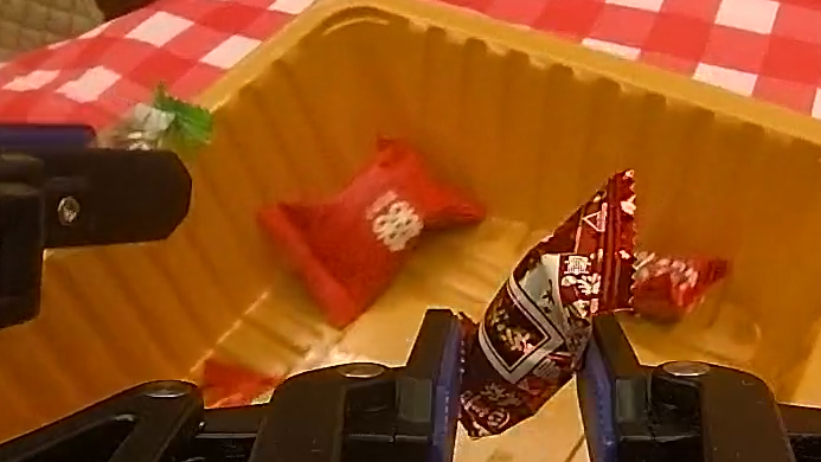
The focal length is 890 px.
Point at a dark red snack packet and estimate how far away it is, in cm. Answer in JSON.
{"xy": [523, 348], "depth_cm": 13.2}
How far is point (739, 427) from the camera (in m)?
0.083
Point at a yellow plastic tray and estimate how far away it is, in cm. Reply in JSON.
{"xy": [523, 119], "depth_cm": 29.7}
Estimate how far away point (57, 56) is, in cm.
43.6
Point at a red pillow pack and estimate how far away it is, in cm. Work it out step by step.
Position in the image: (345, 248)
Endpoints: (298, 272), (428, 168)
Span in the image = √((428 − 298)² + (272 − 168)²) = 166 px
Physical span ≈ 5.7 cm
Distance = focal length × physical span / span in the image = 890 × 5.7 / 166 = 30.6 cm
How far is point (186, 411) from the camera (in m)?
0.083
